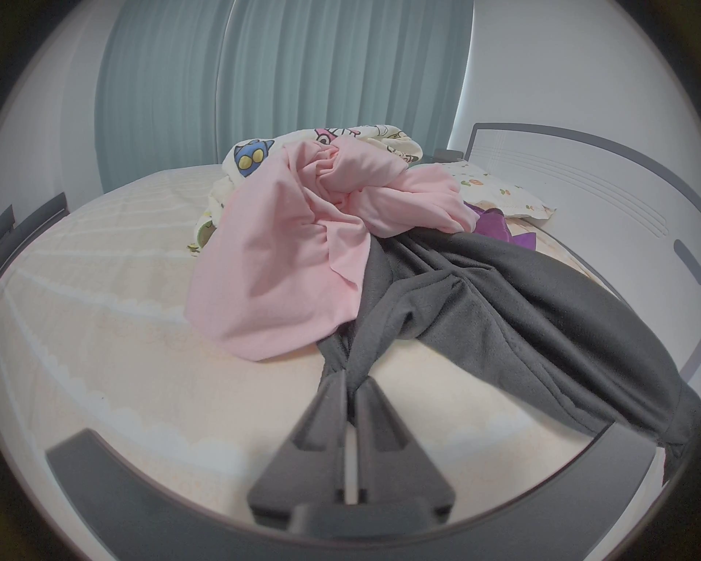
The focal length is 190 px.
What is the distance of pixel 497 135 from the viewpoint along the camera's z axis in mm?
673

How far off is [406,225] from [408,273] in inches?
1.70

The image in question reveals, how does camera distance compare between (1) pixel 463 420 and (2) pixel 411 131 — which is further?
(2) pixel 411 131

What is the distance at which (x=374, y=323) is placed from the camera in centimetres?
9.2

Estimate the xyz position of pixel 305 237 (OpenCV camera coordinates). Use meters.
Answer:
(-0.026, -0.026, 0.109)

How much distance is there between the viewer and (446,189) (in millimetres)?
148

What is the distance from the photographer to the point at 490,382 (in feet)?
0.300

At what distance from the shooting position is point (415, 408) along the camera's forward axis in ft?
0.269

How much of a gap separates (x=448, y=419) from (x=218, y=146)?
1.748 m

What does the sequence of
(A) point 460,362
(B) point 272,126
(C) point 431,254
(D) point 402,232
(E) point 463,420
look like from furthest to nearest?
(B) point 272,126, (D) point 402,232, (C) point 431,254, (A) point 460,362, (E) point 463,420

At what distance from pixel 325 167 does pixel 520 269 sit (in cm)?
14.2

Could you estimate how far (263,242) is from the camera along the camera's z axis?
0.088 m

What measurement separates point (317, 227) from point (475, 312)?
4.30 inches

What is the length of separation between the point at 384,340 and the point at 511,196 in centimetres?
74.6

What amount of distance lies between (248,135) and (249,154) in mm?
1435

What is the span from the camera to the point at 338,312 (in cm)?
10.1

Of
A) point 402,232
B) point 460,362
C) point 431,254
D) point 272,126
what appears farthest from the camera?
point 272,126

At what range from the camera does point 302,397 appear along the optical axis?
80mm

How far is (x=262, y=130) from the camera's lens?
1.029 m

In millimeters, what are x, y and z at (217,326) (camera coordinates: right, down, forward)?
(-69, 24, 85)

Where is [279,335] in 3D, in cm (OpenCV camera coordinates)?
(-3.5, 2.7, 8.9)

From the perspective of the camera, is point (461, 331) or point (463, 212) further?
point (463, 212)

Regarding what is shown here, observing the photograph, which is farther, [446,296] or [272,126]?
[272,126]
